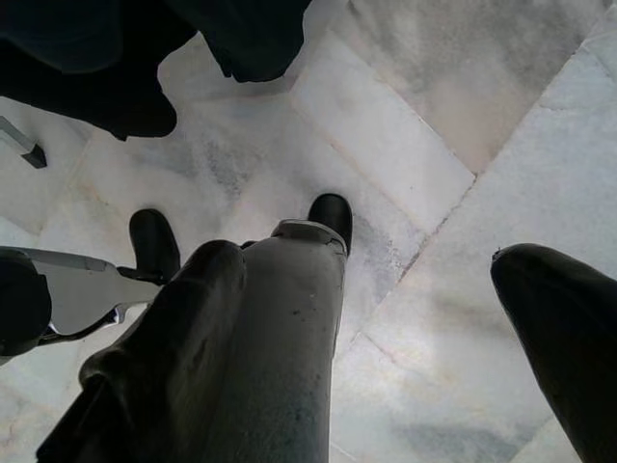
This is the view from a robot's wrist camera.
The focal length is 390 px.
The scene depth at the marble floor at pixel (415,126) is 57.2 centimetres.
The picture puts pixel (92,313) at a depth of 41.3 centimetres.
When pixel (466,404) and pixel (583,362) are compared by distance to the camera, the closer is pixel (583,362).
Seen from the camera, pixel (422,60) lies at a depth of 56.1 centimetres.
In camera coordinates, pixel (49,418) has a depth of 70.6 centimetres.
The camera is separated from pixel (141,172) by 62.3 centimetres.
